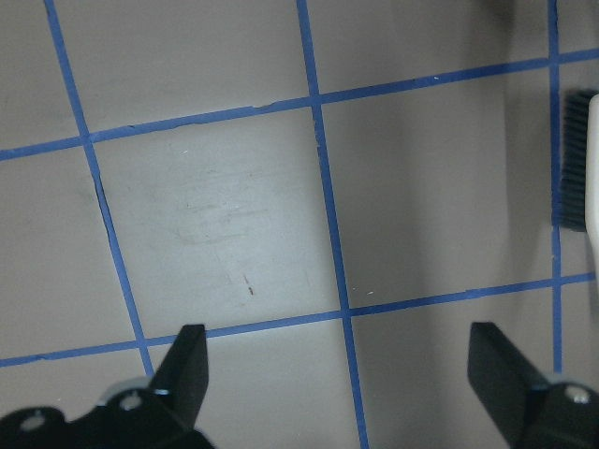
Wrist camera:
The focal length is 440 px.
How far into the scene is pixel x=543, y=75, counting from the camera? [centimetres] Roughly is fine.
44
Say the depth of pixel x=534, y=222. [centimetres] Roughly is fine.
47
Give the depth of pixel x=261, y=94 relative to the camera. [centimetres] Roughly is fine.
44
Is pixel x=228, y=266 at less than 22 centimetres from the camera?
no
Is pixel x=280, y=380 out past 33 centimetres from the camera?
yes
